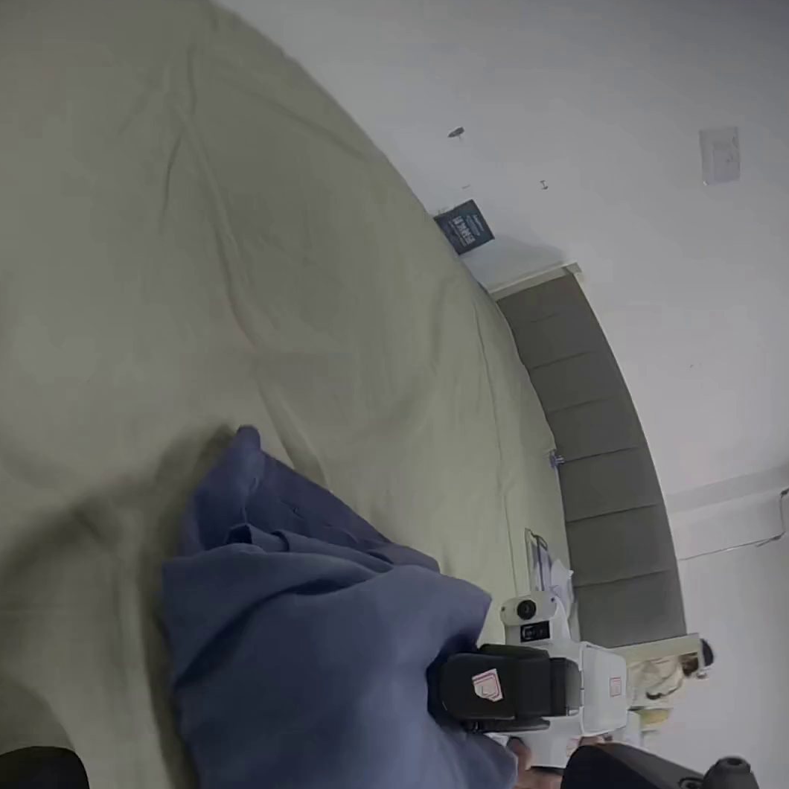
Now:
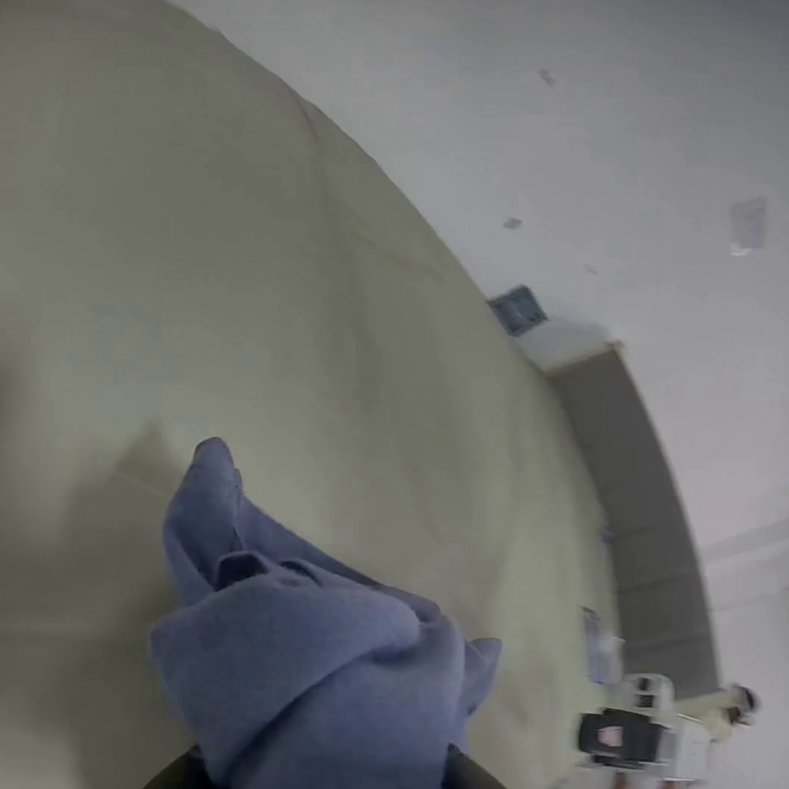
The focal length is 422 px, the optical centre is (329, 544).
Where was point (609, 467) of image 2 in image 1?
[558, 393]
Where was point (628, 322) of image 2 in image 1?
[585, 246]
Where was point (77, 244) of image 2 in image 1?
out of view
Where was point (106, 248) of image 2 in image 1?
out of view
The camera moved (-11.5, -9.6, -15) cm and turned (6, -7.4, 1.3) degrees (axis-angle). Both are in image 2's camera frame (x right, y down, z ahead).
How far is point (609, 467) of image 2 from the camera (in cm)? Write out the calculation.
Same point in image 1: (558, 393)
Lens distortion: too large to triangulate
Depth ≈ 113.9 cm
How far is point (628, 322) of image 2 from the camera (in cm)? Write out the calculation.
Same point in image 1: (585, 246)
Lens distortion: too large to triangulate
Depth ≈ 108.9 cm
